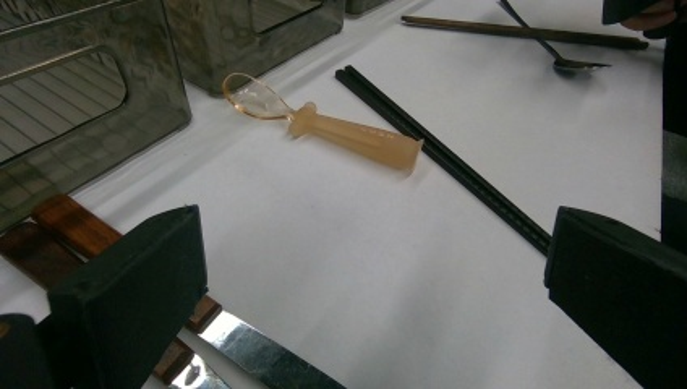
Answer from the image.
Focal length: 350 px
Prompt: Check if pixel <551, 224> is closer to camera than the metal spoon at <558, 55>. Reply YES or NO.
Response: YES.

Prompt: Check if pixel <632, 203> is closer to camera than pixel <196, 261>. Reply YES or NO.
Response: NO.

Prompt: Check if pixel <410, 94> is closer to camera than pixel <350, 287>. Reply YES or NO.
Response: NO.

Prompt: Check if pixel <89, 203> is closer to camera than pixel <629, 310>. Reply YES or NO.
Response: NO.

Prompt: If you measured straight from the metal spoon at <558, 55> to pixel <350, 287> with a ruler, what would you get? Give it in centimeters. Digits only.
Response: 30.3

